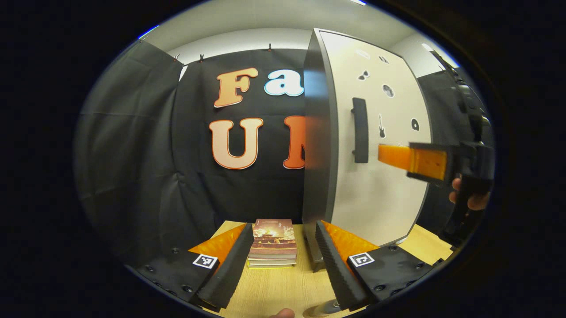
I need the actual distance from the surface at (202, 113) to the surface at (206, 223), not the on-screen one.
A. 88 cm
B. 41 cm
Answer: A
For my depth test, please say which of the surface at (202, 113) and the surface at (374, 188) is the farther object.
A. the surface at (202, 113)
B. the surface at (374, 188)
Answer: A
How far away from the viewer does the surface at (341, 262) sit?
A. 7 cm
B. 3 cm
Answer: A
